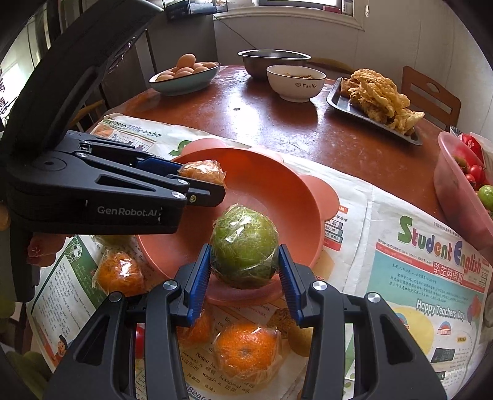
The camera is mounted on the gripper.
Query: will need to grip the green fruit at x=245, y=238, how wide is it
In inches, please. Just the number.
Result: 1.5
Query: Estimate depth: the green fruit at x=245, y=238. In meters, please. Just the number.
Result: 0.102
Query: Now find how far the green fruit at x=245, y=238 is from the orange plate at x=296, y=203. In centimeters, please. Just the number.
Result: 6.9
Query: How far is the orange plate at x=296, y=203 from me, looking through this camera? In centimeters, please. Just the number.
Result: 15.3
